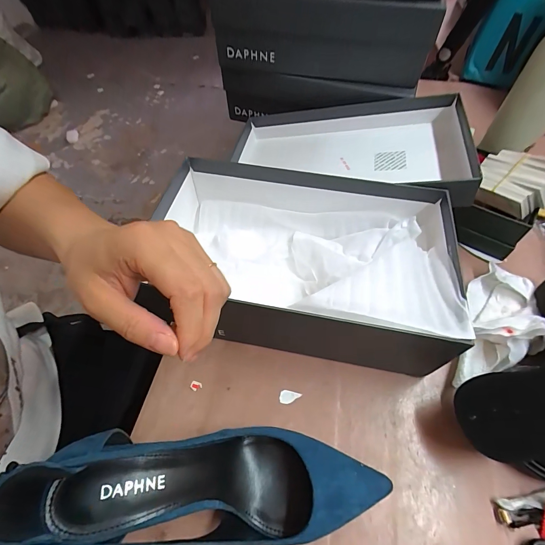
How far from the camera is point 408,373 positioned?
312mm

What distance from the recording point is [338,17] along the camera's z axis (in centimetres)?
38.2

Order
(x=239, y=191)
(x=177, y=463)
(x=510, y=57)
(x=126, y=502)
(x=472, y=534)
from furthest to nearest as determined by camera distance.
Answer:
(x=510, y=57) → (x=239, y=191) → (x=472, y=534) → (x=177, y=463) → (x=126, y=502)

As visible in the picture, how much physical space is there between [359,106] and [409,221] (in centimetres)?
21.7

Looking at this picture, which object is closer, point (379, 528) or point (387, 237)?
point (379, 528)

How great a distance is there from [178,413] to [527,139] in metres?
0.574

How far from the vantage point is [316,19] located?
0.377 meters

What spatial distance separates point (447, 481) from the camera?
26.9cm

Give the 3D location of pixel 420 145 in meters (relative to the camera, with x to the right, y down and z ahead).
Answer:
(0.225, -0.193, 0.476)

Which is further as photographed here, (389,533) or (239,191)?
(239,191)

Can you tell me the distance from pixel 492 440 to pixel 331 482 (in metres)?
0.130

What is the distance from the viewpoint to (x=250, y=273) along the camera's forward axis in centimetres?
36.7

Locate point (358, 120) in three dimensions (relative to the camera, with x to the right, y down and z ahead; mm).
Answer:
(133, -234, 482)

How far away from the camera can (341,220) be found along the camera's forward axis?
15.38 inches

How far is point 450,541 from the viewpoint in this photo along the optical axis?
9.63 inches

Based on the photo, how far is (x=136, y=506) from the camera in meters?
0.202

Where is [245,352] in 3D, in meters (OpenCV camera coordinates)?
(-0.029, 0.084, 0.329)

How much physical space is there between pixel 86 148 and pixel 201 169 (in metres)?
1.958

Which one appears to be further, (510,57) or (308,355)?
(510,57)

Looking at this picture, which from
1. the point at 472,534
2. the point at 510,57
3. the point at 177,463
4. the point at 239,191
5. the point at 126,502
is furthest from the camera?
the point at 510,57

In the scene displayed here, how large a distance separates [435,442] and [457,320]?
121 mm

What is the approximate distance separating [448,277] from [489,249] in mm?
154

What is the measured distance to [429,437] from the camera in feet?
0.944
